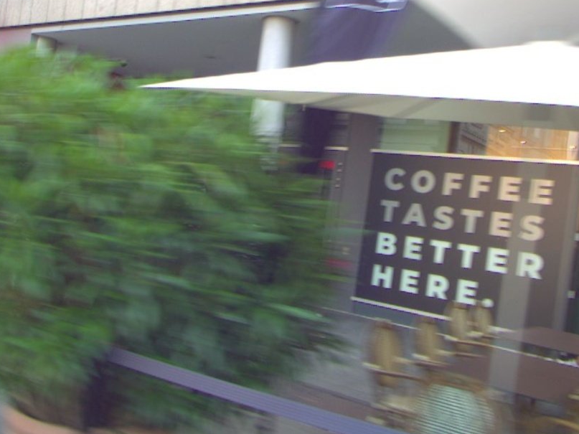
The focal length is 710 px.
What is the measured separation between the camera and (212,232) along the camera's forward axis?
2387 mm

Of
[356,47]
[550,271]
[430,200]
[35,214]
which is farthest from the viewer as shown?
[430,200]

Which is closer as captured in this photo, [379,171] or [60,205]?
[60,205]

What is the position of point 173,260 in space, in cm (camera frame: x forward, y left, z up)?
(237, 40, -14)

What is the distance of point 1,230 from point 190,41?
9.19 metres

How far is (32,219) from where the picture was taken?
6.90 ft

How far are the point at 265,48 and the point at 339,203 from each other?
6805 millimetres

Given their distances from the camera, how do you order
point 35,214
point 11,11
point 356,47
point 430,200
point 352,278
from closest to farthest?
point 35,214 → point 352,278 → point 356,47 → point 430,200 → point 11,11

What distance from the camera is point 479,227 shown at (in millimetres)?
10473

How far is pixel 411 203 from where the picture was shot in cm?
1115

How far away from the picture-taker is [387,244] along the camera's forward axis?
11.3m

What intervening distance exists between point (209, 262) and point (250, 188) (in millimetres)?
332

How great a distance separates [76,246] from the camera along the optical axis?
7.55 ft

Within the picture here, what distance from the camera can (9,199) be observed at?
2.04 m

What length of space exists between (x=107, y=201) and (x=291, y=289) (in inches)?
29.5

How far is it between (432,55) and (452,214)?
26.3 feet

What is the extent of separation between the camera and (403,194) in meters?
11.2

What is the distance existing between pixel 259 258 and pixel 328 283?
503 millimetres

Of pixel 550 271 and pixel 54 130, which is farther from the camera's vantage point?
pixel 550 271

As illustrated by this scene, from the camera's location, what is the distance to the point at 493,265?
408 inches

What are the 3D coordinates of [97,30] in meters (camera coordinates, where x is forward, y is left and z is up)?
(10.86, 3.01, 2.81)

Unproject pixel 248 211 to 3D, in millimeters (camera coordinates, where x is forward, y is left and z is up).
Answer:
(2613, 155, 19)

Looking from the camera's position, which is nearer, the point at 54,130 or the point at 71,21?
the point at 54,130
